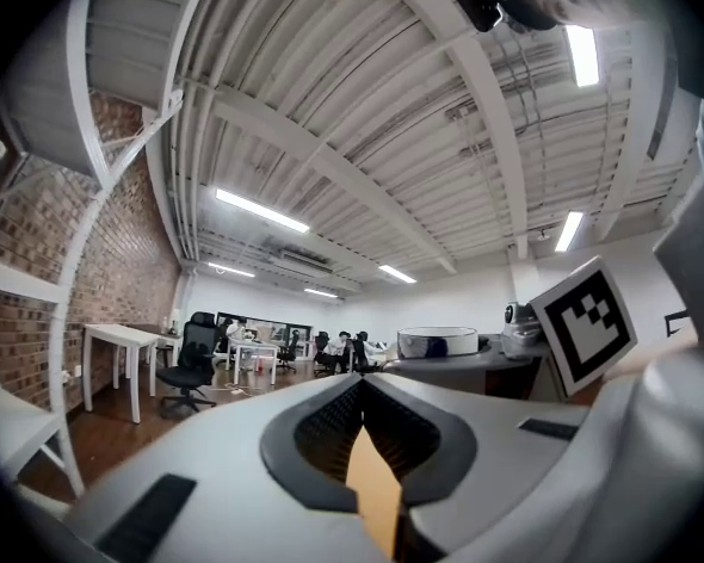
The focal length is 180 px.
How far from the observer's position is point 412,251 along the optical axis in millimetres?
3643

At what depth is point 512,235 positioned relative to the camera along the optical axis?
8.821 feet

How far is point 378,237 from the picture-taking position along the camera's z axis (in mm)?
3285

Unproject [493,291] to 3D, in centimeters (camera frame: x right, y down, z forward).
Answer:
(297.9, 19.7, 322.3)

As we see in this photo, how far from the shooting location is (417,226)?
2683mm

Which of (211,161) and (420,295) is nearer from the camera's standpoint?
(211,161)

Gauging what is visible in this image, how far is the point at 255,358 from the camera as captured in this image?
356.5cm

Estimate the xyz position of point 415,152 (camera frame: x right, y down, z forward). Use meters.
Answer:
(0.674, -1.378, 1.621)

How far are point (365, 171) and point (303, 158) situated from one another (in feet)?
2.519

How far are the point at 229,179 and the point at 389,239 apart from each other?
9.040ft

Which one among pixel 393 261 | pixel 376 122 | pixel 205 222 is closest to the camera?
pixel 376 122

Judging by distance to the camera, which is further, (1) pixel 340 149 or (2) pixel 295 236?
(2) pixel 295 236

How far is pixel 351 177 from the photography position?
1774mm

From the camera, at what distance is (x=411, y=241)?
10.769 feet

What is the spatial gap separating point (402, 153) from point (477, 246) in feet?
8.554

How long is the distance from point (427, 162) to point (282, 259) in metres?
3.070

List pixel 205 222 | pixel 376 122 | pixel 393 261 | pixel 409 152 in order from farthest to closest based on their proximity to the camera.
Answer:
pixel 393 261
pixel 205 222
pixel 409 152
pixel 376 122

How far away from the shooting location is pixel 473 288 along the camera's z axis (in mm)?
3522

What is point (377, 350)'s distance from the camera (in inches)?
131.32

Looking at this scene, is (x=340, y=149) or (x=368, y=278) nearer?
(x=340, y=149)

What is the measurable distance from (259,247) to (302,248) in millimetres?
990

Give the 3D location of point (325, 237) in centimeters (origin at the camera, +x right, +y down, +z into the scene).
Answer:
(-51.1, -83.7, 336.9)

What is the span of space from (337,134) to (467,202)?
1.938 m
